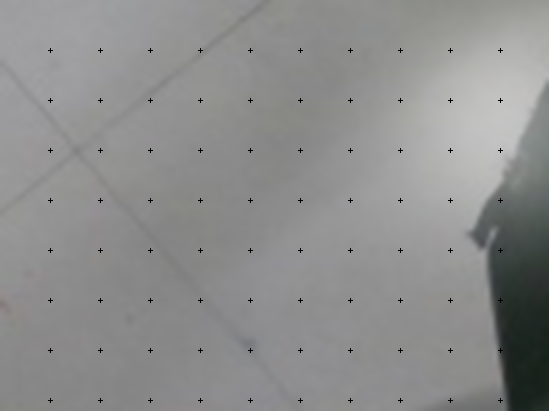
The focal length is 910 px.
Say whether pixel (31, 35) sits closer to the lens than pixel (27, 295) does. yes
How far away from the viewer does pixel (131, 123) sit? 0.159 metres
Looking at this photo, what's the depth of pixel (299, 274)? 0.167 metres
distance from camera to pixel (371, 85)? 0.149 metres
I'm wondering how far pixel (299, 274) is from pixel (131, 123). 0.041 metres
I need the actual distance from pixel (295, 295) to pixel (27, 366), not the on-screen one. 0.062 metres
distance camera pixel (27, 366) 0.188 metres
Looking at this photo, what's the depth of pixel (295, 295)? 0.169 metres
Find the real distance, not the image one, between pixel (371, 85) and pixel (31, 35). 0.058 metres
